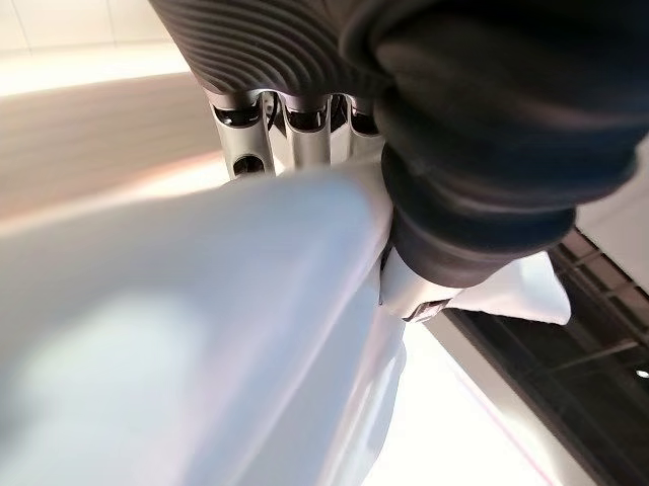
In camera coordinates, the surface at (8, 269) has a depth of 6 cm.
Along the optical axis, the surface at (309, 155) is offset behind the surface at (185, 414) by 4 cm.
Looking through the camera, the surface at (318, 181) is about 9 cm away.
The camera depth at the surface at (102, 368) is 7 cm.
Along the camera's viewing axis, the surface at (312, 114) is 10 cm out.
Going straight from the surface at (312, 114) to the surface at (185, 414) covers 9 cm.
